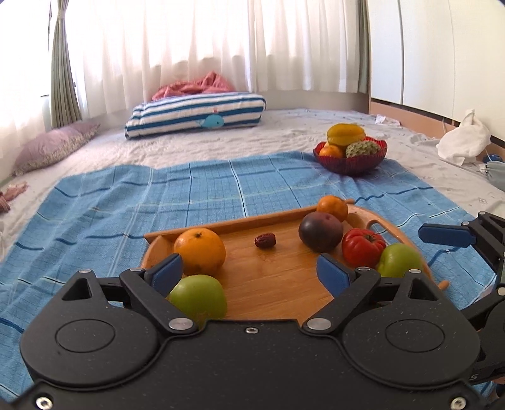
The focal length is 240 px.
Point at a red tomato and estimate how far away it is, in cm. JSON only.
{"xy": [363, 248], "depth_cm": 27.8}
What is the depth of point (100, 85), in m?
1.303
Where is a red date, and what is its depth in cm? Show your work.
Position in the image: (265, 240)
Edges: (254, 242), (276, 239)
Size in the image = sqrt((276 - 254)^2 + (242 - 239)^2) = 22 px
Actual size: about 3.2 cm
Distance = focal length * actual size / size in the image = 240 * 3.2 / 22 = 34.9 cm
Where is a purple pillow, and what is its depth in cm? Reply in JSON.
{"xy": [54, 148], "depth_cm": 90.5}
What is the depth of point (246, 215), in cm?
43.7
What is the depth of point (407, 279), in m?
0.078
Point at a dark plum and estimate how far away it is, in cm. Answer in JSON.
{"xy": [320, 231], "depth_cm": 31.6}
